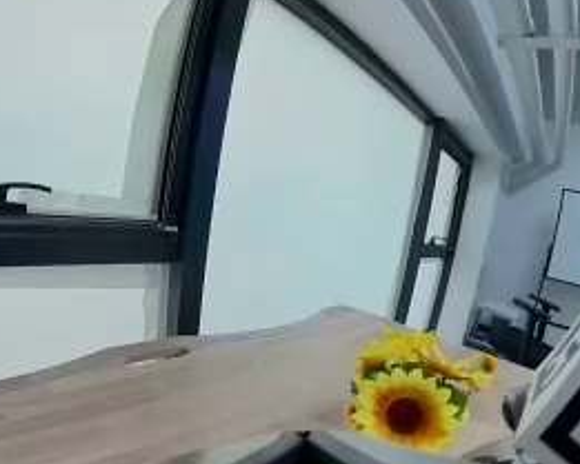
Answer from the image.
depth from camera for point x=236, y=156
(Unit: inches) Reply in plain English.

Point x=236, y=156 lies at roughly 39.9 in from the camera.

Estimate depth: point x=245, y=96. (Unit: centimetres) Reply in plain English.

The camera sees point x=245, y=96 at a depth of 100.2 cm.

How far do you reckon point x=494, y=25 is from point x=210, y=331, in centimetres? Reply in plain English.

distance from point x=494, y=25 to point x=210, y=331 is roughly 169.5 cm

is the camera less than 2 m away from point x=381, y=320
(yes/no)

yes

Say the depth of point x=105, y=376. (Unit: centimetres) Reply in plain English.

The distance between the lens and point x=105, y=376 is 44.6 cm.

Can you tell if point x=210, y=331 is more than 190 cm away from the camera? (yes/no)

no

